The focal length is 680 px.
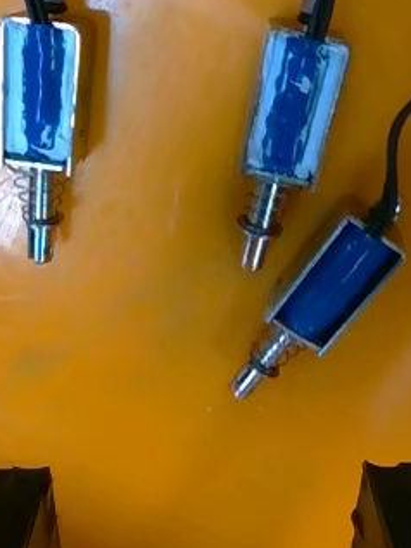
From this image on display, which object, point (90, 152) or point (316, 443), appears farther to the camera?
point (316, 443)

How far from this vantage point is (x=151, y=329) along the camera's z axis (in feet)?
0.547

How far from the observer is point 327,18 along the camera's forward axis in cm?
12.1

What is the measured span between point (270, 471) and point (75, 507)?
0.180ft

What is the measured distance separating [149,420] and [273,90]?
0.093 metres

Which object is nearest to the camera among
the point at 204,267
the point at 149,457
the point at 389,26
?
the point at 389,26

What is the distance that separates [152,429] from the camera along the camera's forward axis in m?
0.180

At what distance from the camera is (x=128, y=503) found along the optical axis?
192mm

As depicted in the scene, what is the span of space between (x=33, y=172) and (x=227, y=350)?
62mm

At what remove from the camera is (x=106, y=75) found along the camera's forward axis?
140 mm

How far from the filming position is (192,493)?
18.8 centimetres

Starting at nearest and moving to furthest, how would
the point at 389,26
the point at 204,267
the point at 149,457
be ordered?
the point at 389,26 → the point at 204,267 → the point at 149,457

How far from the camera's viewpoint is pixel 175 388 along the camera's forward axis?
174 mm

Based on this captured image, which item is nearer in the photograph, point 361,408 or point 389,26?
point 389,26

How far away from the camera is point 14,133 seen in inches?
5.34

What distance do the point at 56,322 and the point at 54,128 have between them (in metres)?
0.054

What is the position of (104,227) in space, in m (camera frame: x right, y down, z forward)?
(-0.023, -0.011, 0.156)

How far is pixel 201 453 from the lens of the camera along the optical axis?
182 mm

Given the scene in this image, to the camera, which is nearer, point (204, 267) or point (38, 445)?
point (204, 267)

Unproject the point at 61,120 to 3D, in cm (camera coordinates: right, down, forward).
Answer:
(-2.9, -3.1, 13.3)

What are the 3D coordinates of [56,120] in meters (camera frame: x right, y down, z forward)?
(-0.030, -0.031, 0.133)

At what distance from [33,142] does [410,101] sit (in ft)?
0.253

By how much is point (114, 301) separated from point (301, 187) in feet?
0.179
